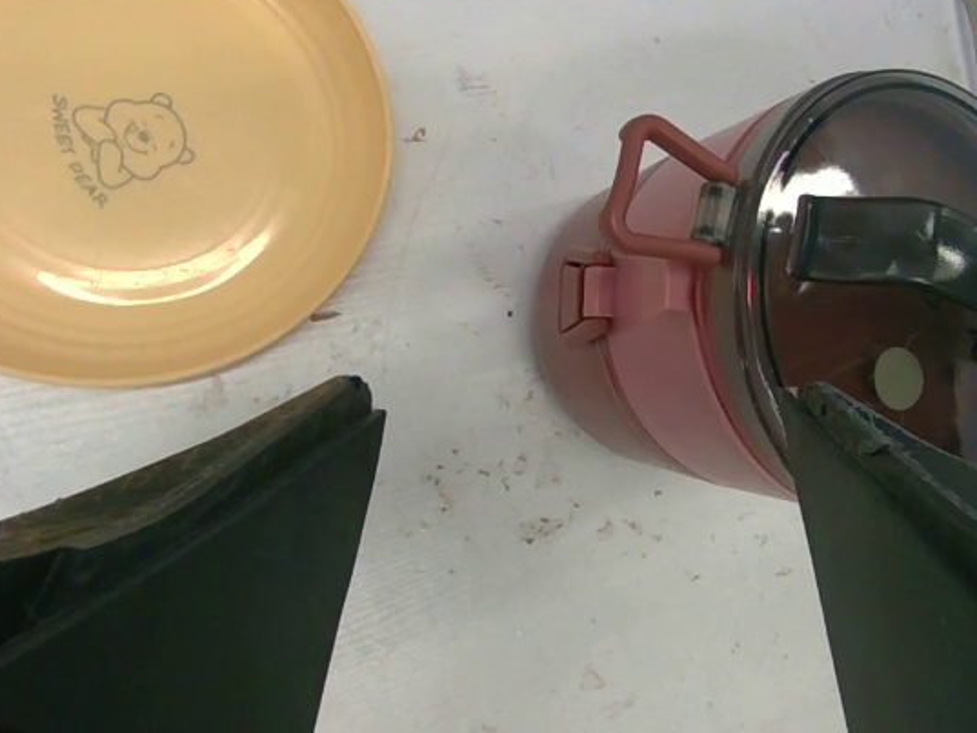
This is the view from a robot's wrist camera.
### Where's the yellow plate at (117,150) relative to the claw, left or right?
left

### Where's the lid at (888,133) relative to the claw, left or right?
right

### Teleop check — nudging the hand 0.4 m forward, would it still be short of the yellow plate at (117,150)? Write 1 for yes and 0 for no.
0

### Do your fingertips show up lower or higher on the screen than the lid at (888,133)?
lower

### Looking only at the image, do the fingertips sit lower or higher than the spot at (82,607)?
higher

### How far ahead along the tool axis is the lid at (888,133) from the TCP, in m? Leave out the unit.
0.116

